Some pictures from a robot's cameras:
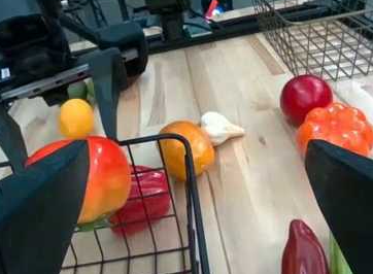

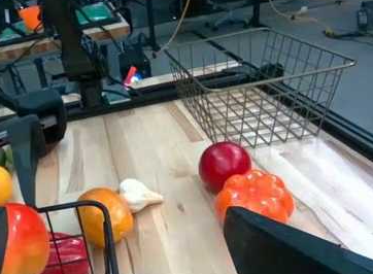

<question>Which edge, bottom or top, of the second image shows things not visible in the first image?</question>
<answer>Top</answer>
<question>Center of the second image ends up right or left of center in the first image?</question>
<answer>Right</answer>
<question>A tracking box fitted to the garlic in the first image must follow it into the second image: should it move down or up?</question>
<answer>Down</answer>
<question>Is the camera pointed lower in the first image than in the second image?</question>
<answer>Yes</answer>
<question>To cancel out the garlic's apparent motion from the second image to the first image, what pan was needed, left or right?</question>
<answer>Right</answer>
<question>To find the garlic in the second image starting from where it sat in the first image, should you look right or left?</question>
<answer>Left</answer>
